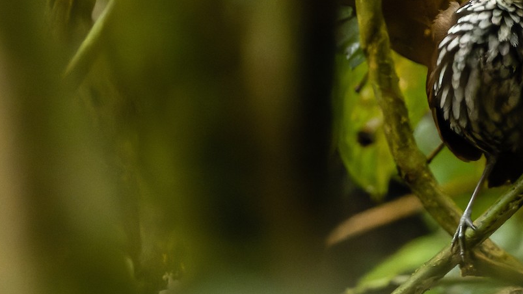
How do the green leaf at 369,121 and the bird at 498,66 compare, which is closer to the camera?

bird

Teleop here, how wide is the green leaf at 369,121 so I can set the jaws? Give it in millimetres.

34

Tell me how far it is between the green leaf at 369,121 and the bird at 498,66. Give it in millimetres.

98

